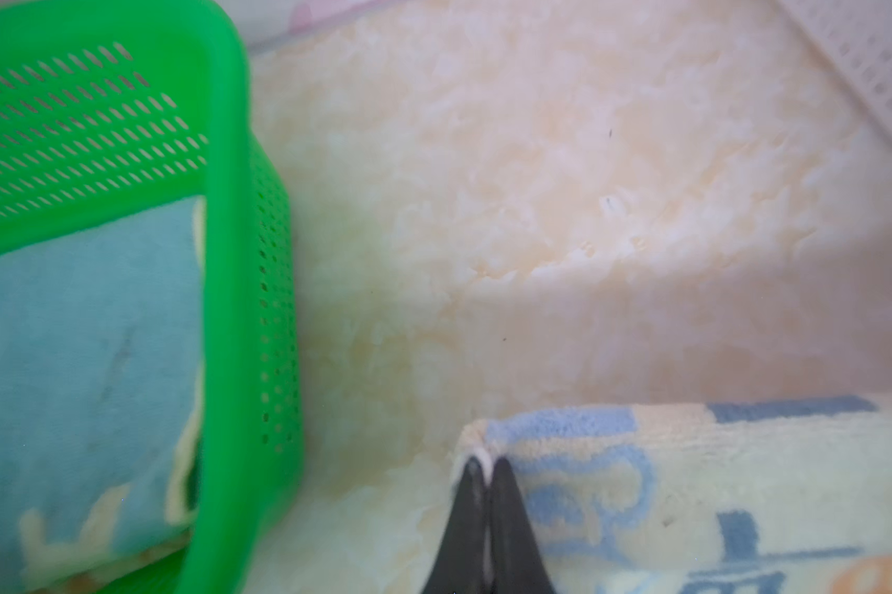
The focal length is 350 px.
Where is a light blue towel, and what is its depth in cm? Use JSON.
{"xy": [98, 294], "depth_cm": 15.9}
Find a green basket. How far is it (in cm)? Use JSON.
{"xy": [123, 130], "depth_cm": 19.4}
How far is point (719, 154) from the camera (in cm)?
21.7
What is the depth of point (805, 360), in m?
0.179
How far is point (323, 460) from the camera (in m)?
0.183
